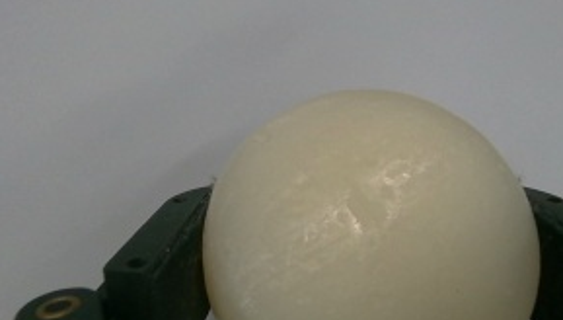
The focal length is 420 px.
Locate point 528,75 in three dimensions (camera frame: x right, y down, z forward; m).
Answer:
(0.090, -0.031, 0.149)

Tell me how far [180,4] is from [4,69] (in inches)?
2.60

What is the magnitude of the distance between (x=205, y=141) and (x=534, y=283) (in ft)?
0.342

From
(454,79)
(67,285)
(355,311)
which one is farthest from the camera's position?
(454,79)

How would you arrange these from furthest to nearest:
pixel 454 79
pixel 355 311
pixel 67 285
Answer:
pixel 454 79
pixel 67 285
pixel 355 311

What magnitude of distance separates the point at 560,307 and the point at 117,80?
0.147 metres

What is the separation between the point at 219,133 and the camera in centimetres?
14.4

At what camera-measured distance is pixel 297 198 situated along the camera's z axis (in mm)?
73

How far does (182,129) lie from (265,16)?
0.056 m

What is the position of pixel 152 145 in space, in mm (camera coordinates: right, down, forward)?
(-42, -5, 143)

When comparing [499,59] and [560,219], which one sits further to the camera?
[499,59]

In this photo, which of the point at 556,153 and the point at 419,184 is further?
the point at 556,153

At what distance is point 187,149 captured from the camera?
0.465 ft

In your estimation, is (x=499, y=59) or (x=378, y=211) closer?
(x=378, y=211)

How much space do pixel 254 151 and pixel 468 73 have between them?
0.343 feet

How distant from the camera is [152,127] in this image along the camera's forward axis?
14.6 cm

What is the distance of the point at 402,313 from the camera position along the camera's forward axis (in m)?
0.064

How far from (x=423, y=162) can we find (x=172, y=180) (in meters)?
0.088

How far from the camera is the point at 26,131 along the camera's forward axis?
0.147 metres

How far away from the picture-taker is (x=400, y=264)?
0.215ft

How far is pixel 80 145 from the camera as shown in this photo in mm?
144

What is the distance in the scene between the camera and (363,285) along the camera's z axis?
6.5 centimetres

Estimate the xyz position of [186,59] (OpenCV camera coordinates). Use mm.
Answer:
(-34, -36, 158)
